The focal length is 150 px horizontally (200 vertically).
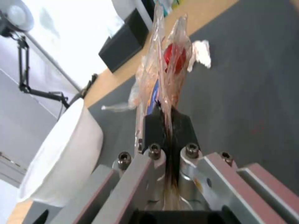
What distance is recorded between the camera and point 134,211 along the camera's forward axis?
64mm

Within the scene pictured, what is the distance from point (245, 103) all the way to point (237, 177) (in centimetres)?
17.5

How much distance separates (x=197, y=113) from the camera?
0.26 m

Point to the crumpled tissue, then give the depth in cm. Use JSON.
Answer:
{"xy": [201, 52], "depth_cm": 30.7}

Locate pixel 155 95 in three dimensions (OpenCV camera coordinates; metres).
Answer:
(0.006, -0.012, 0.152)

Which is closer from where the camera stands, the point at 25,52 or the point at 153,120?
the point at 153,120

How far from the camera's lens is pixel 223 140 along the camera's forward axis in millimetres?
206

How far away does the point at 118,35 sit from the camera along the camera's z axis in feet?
2.07

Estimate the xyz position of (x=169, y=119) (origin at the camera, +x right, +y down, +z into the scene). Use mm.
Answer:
(16, 4, 123)

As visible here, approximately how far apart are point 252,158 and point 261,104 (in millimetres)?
59

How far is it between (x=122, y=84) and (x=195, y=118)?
37.9 centimetres

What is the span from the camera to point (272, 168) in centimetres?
15.9

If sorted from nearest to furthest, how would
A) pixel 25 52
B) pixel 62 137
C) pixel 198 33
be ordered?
pixel 198 33 → pixel 62 137 → pixel 25 52

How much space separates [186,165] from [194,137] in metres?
0.02

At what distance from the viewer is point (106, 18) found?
69.4cm

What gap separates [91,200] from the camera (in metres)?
0.06

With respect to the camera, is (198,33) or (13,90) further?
(13,90)

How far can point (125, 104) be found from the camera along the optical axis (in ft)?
1.46
